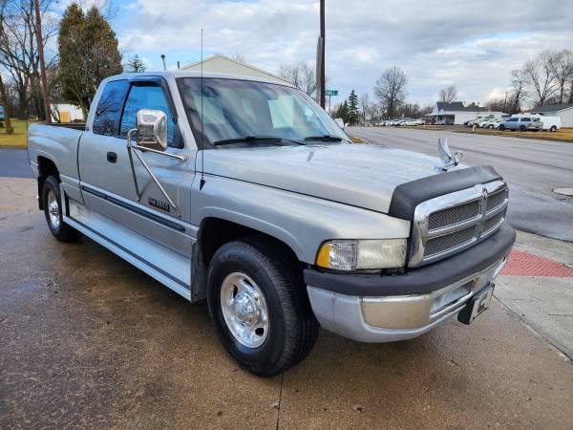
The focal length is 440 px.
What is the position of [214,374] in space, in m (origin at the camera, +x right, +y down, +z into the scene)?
(-0.46, 1.02, 2.80)

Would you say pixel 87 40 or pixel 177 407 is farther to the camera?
pixel 87 40

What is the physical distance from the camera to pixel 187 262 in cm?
320

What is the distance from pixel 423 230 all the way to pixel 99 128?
3.35m

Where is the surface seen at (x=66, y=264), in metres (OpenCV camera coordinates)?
(-2.36, 0.53, 4.69)

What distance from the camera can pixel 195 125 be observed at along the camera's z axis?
3092 mm

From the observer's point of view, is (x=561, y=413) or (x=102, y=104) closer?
(x=561, y=413)

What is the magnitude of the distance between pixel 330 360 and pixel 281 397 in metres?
0.53

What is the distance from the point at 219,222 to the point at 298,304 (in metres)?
0.86

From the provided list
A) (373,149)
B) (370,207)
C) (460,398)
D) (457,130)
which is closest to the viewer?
(370,207)

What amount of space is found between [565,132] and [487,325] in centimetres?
5428

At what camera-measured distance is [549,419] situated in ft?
8.13

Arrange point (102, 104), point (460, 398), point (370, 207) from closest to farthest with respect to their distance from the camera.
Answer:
point (370, 207) → point (460, 398) → point (102, 104)

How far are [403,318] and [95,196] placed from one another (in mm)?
3256

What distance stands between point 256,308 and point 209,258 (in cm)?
62

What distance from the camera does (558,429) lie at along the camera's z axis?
239 centimetres

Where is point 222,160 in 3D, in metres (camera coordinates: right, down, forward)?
(-0.42, -0.35, 2.81)

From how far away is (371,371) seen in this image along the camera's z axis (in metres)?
2.90

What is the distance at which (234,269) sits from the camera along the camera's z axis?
268cm

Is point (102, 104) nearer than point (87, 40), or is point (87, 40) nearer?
point (102, 104)

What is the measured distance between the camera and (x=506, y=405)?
2582mm

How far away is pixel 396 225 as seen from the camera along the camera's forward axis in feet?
7.07

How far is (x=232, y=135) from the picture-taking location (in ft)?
10.4
